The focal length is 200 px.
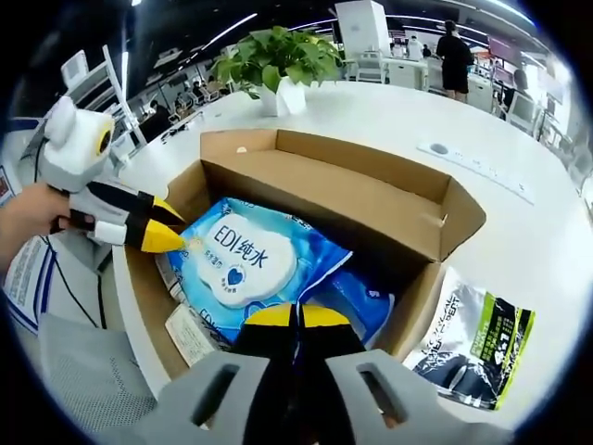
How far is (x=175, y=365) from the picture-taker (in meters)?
0.084

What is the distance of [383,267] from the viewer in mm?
123

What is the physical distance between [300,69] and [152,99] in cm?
685.9

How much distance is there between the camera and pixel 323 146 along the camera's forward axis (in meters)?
0.283

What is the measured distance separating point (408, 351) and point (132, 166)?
1.312m

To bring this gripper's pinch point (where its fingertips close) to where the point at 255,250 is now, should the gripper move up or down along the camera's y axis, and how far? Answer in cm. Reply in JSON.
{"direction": "up", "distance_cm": 2.9}

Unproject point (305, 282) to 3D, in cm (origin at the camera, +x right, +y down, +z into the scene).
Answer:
(0.6, 4.3, 12.8)

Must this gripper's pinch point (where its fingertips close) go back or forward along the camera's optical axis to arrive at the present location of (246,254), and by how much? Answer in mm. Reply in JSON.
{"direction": "forward", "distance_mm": 30}

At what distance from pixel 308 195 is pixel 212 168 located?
15.0 centimetres

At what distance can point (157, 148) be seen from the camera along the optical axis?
0.817 metres

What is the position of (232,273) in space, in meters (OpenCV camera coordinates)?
(-0.053, 0.045, 0.151)

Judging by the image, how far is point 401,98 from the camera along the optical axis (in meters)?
0.529

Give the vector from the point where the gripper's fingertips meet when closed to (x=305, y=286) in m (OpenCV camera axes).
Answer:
(-0.006, -0.010, -0.001)

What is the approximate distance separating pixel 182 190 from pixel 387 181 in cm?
28.4

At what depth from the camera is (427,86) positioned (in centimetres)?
183.7

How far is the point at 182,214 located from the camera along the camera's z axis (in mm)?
250

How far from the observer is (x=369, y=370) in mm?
49

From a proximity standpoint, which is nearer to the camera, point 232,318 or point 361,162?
point 232,318

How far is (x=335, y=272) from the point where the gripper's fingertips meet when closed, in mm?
25

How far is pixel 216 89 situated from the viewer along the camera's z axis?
174.72 inches

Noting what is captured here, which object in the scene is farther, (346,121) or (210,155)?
(346,121)

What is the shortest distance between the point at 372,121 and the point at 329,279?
0.431 m

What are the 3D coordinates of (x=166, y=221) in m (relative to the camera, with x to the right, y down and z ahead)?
(-0.155, 0.002, 0.195)

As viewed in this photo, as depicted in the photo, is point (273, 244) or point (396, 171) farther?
point (396, 171)

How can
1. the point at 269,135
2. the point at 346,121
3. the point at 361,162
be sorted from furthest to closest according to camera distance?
the point at 346,121, the point at 269,135, the point at 361,162

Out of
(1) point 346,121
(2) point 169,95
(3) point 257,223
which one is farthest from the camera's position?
(2) point 169,95

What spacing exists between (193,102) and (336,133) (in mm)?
6363
